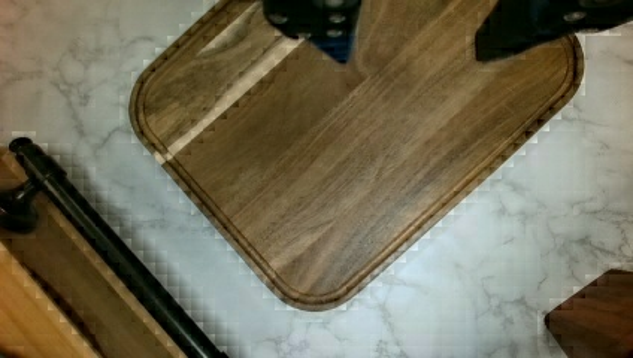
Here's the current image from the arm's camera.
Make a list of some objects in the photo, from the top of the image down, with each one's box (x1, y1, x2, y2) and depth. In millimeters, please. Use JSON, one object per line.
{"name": "wooden cutting board", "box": [130, 0, 582, 310], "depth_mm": 454}
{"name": "dark brown wooden block", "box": [545, 270, 633, 358], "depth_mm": 374}

